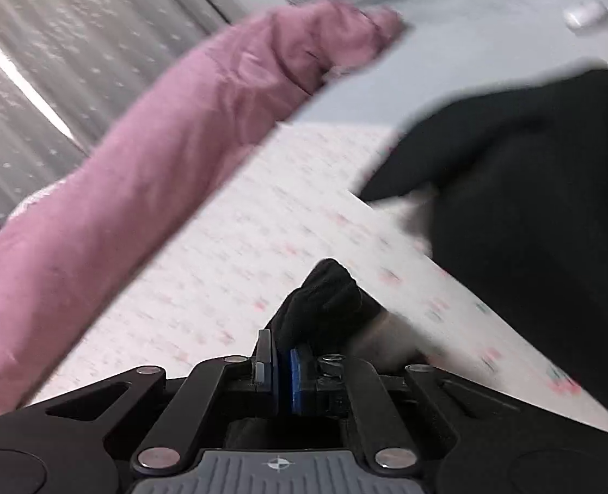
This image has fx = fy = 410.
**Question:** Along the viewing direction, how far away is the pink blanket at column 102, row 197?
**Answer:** 65.5 cm

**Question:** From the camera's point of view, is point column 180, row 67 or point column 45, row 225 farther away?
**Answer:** point column 180, row 67

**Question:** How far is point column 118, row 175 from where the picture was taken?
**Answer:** 67.0 cm

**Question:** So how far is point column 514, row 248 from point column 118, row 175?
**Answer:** 67.3 cm

